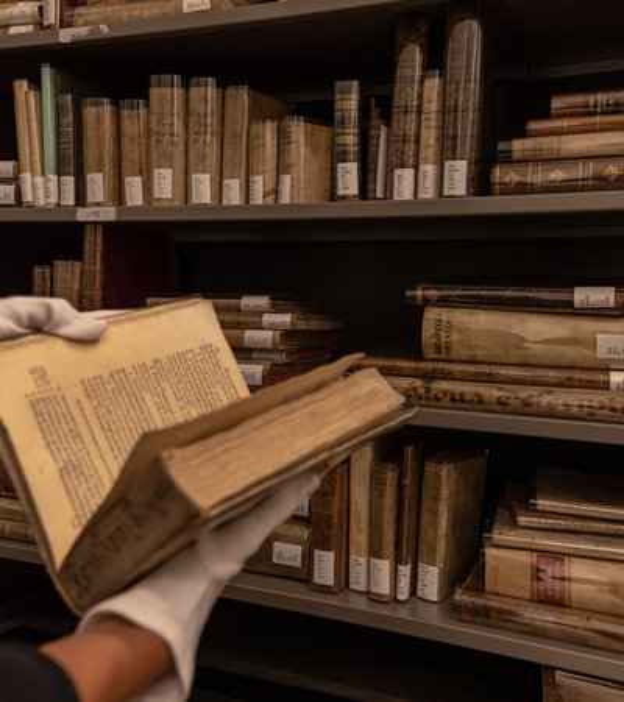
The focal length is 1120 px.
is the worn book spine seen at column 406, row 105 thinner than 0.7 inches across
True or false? false
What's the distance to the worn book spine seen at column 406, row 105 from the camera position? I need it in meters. 1.661 meters
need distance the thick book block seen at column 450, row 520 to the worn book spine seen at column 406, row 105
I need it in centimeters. 62.4 centimeters
